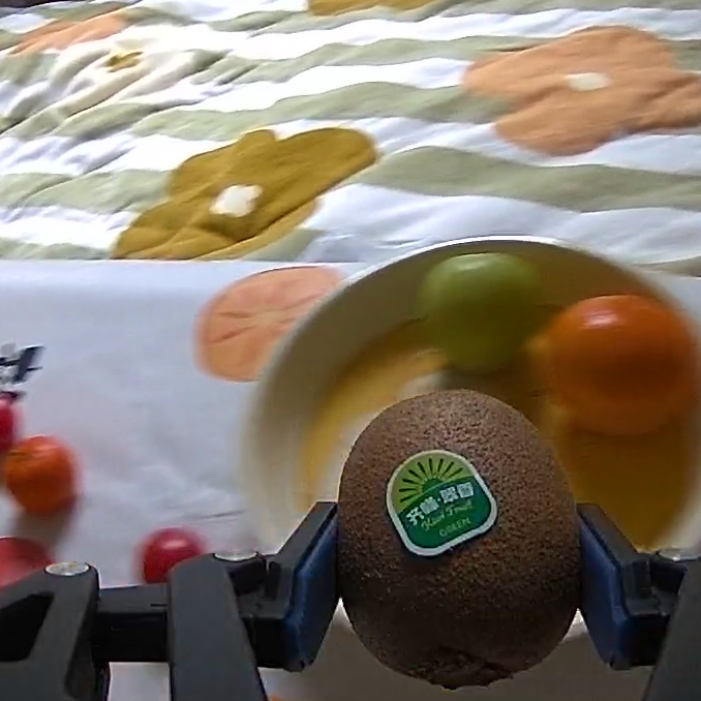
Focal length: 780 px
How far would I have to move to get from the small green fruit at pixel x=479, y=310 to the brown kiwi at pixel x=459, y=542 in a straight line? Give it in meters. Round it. 0.21 meters.
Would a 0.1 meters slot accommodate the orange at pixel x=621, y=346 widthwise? Yes.
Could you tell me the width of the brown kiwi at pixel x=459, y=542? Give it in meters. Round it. 0.04 meters.
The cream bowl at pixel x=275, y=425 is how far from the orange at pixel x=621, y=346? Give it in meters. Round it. 0.15 meters.
